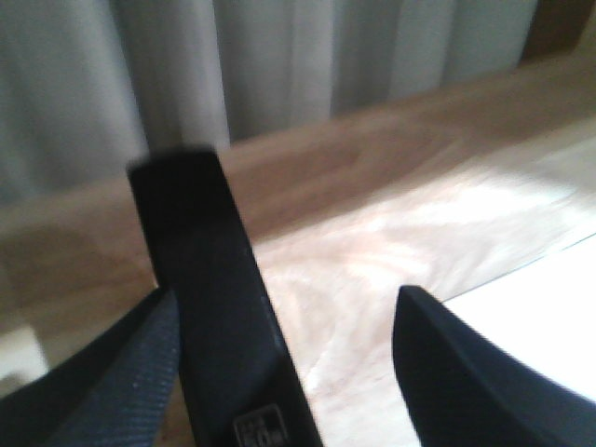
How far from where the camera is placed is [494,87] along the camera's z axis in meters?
0.375

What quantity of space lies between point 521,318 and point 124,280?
199mm

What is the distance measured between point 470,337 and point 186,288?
0.291ft

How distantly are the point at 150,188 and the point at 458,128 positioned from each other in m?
0.246

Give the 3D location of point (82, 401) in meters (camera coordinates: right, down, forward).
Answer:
(-0.030, 0.030, 0.068)

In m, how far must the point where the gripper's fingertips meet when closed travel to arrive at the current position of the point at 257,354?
0.029

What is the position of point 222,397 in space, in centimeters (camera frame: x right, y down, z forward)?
(-1.9, 5.8, 13.5)

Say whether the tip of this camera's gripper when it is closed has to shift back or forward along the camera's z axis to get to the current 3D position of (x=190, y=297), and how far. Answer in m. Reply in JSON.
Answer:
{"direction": "forward", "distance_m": 0.028}

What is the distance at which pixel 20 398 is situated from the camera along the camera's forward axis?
0.226ft

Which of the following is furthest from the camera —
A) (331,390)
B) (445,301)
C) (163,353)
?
(445,301)

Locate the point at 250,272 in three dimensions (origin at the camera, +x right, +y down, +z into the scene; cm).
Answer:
(-1.2, 2.4, 15.4)

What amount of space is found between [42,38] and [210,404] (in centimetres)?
30.0

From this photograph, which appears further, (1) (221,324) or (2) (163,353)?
(1) (221,324)

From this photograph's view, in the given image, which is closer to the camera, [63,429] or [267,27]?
[63,429]

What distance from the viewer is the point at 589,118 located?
0.342 metres

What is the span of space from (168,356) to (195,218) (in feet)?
0.208

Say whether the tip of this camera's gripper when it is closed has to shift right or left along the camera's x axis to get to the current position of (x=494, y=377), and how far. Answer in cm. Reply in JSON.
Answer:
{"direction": "right", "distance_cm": 3.7}

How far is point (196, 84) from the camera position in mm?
385

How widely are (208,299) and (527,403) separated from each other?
0.324 feet

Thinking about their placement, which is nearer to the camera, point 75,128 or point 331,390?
point 331,390

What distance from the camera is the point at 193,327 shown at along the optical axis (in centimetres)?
14.4

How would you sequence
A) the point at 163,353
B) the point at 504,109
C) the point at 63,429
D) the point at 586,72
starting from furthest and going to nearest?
the point at 586,72 → the point at 504,109 → the point at 163,353 → the point at 63,429

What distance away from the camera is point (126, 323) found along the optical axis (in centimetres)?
9.5

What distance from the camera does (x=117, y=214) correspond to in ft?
0.907

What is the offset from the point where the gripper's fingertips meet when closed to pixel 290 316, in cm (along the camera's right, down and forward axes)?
(0.2, 2.6, 10.2)

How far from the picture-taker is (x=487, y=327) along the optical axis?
21.6cm

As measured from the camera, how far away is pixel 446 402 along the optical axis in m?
0.092
